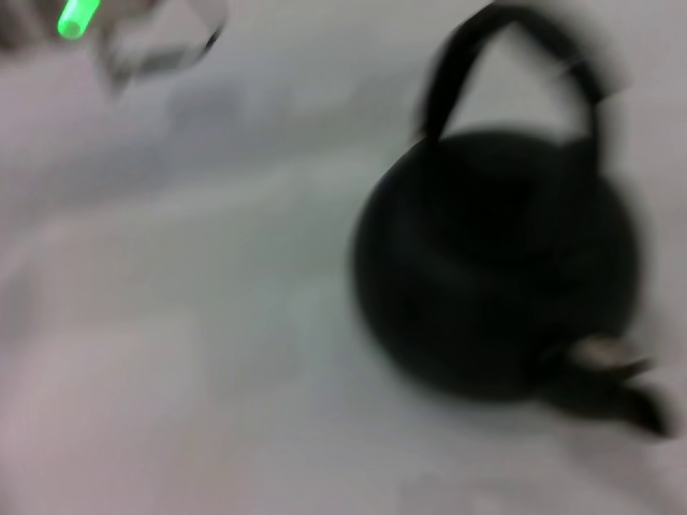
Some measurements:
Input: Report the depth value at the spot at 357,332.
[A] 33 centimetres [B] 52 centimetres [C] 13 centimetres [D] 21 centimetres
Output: [A] 33 centimetres
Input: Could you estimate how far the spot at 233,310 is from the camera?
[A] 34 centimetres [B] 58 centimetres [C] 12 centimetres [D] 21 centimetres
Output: [A] 34 centimetres
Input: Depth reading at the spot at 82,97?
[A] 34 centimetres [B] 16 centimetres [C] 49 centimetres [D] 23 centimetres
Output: [C] 49 centimetres
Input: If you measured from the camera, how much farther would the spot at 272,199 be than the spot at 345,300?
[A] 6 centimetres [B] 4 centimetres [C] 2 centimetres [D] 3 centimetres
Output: [A] 6 centimetres
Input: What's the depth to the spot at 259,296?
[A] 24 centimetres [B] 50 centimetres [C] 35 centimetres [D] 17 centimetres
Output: [C] 35 centimetres
